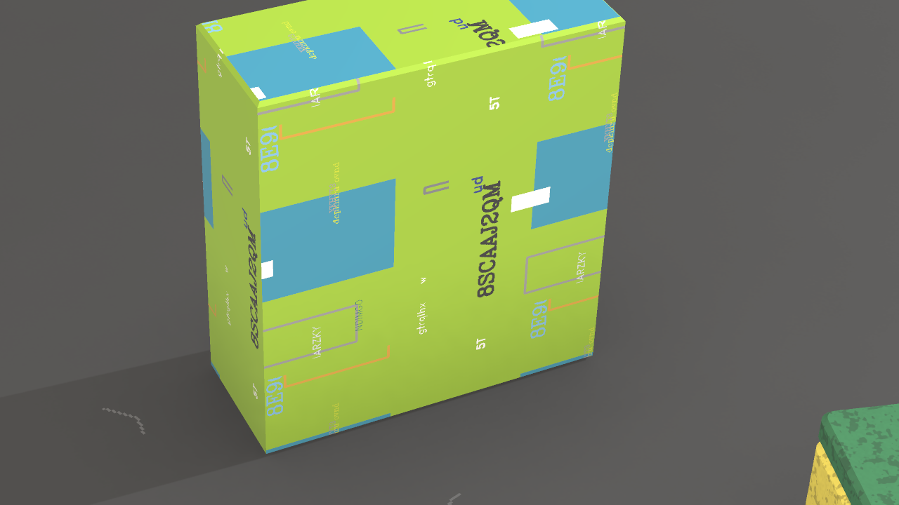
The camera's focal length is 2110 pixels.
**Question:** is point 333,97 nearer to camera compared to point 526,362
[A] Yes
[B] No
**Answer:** [A]

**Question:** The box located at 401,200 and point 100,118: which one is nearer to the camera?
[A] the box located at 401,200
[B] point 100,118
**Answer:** [A]

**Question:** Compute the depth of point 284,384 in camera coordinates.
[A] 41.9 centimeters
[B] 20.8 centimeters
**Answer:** [A]

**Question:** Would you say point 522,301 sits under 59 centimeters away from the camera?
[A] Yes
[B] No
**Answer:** [A]

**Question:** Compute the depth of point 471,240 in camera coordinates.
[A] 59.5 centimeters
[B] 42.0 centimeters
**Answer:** [B]

